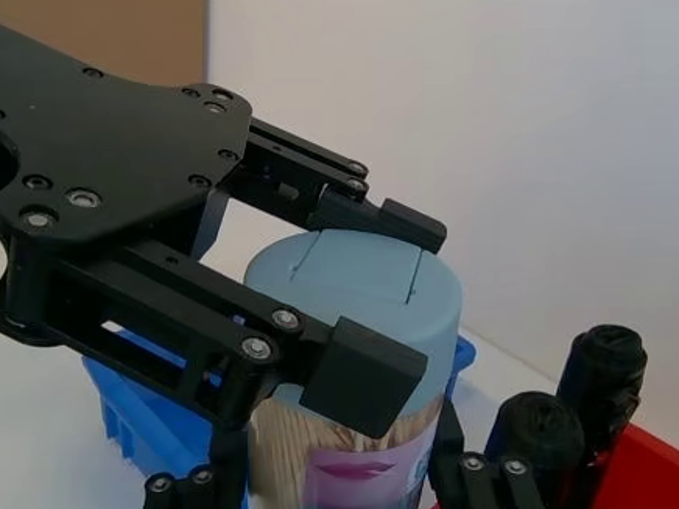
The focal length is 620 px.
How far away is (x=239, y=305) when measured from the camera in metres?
0.115

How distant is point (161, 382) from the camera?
11.2 cm

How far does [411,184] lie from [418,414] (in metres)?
0.511

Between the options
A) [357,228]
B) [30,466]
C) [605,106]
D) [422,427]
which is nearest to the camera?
[422,427]

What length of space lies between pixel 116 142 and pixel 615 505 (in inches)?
16.81

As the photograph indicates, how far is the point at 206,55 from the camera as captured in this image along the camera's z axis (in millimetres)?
812

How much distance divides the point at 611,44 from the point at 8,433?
52.3cm

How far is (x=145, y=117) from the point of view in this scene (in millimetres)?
140

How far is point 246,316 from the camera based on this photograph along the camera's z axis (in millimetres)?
119

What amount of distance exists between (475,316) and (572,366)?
0.873 feet

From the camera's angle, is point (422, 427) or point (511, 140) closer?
point (422, 427)

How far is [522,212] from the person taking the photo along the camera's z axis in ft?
1.771

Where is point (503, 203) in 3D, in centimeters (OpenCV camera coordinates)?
(14.7, -4.6, 55.2)

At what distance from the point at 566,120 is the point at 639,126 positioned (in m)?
0.057

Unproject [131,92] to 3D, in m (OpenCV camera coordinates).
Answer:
(-0.051, -0.040, 0.147)

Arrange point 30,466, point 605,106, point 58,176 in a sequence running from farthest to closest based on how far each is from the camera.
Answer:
1. point 605,106
2. point 30,466
3. point 58,176

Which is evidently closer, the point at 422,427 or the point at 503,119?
the point at 422,427

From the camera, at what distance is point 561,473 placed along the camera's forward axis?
258 mm

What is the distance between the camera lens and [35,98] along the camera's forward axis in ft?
0.422

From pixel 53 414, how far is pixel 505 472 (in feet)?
1.337

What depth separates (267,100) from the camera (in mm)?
754

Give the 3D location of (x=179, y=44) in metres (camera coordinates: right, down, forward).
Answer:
(-0.207, -0.273, 0.780)

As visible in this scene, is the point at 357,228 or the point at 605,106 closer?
the point at 357,228
